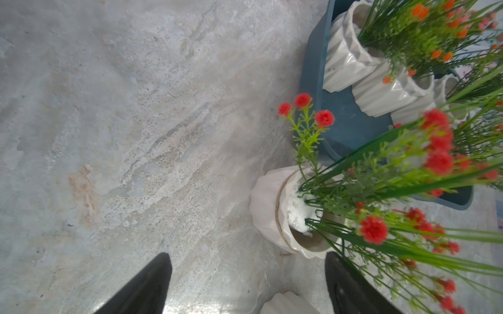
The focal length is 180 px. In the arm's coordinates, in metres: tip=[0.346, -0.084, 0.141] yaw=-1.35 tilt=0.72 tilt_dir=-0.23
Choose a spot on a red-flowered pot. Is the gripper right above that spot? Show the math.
Red-flowered pot: at (272, 209)
Where the gripper would land: (210, 222)
Error right in the image: about 0.051 m
Error up in the image: about 0.017 m
Image right, in the arm's axes = (cos(yaw), sin(yaw)) = (cos(-1.35), sin(-1.35)) = (0.219, -0.976)
Image up, in the arm's axes = (-sin(yaw), cos(yaw)) = (0.976, 0.219)
Move = error right * image right + error up * image up = 0.051 * (0.219, -0.976) + 0.017 * (0.976, 0.219) = (0.028, -0.046) m
Target = tip + move = (0.346, -0.084) + (0.028, -0.046) = (0.374, -0.130) m
Length of the move = sqrt(0.028^2 + (-0.046)^2) = 0.054 m
Lined up (within 0.02 m)? 0.054 >= 0.02, so no
